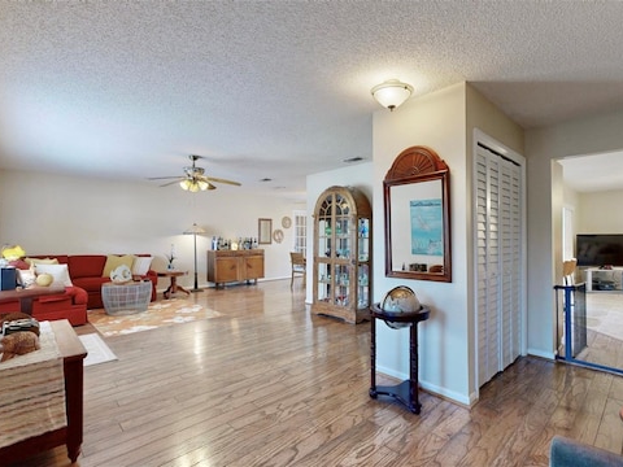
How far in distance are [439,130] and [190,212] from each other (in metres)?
7.15

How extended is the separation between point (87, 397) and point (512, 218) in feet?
13.4

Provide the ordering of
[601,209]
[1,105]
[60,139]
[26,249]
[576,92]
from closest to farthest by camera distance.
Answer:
[576,92] < [1,105] < [60,139] < [26,249] < [601,209]

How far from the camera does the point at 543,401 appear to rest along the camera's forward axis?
2617mm

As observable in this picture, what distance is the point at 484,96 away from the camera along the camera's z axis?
286cm

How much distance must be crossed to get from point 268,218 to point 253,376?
7144 mm

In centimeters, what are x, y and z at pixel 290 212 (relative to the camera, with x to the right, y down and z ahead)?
(-60, -64, 1070)

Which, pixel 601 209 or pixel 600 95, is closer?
pixel 600 95

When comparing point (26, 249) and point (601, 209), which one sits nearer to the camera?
point (26, 249)

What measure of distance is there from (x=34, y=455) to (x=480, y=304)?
125 inches

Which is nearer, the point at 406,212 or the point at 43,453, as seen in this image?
the point at 43,453

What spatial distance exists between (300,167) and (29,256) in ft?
17.2

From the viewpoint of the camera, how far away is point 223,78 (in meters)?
2.68

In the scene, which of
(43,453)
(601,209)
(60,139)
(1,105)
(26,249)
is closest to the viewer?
(43,453)

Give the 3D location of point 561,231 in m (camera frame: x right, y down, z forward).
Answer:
(2.90, -0.02, 3.86)

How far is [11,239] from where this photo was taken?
6.70 meters

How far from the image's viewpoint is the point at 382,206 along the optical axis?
3193 millimetres

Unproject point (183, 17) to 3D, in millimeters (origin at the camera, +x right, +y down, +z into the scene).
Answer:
(-675, -1158, 1949)

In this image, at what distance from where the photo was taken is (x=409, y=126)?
9.78ft

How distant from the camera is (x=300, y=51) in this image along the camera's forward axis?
2.25 metres

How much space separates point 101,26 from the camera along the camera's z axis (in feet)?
6.78

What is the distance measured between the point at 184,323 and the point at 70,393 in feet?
10.5

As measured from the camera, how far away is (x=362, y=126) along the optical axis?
371 cm
